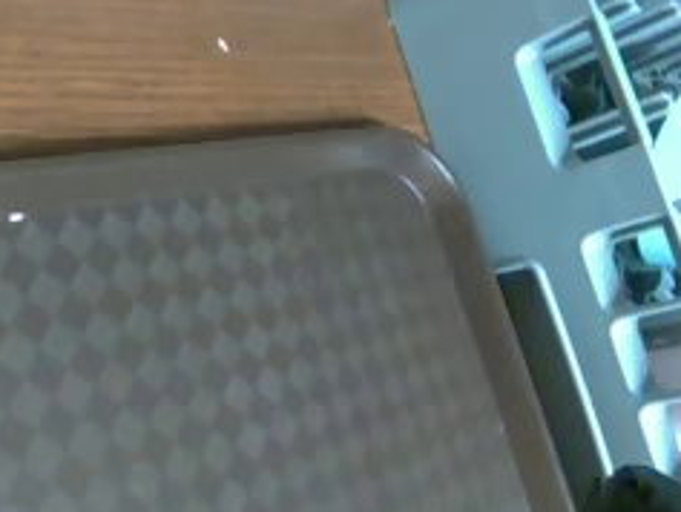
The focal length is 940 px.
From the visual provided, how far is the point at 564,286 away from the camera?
474 millimetres

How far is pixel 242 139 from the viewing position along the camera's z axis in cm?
40.5

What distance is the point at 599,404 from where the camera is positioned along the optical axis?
0.472 metres

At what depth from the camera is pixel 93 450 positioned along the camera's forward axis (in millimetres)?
313

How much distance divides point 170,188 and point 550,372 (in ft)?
0.715

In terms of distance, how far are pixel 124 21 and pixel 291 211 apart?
110 millimetres

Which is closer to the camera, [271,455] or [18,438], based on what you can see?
[18,438]

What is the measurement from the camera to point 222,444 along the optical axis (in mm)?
354

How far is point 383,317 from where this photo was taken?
0.440 metres

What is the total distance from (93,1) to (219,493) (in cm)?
20.1

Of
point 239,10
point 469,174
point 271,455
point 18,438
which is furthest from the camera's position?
point 469,174

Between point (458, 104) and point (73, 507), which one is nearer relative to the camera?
point (73, 507)

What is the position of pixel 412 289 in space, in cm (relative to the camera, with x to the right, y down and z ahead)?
(3.1, 1.5, 46.0)

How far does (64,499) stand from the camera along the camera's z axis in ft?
0.984

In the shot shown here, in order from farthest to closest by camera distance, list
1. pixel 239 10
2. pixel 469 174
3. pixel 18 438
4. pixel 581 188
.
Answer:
pixel 469 174
pixel 581 188
pixel 239 10
pixel 18 438

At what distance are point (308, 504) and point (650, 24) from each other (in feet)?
1.382

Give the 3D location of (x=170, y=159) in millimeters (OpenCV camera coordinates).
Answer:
(-68, -39, 370)

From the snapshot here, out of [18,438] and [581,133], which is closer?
[18,438]

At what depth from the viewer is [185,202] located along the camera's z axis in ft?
1.219

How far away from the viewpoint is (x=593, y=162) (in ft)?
1.515

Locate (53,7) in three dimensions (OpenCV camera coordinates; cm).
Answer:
(-11.4, -9.9, 35.4)

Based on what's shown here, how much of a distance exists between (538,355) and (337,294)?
11.9 cm

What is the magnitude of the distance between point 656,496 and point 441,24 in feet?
1.429
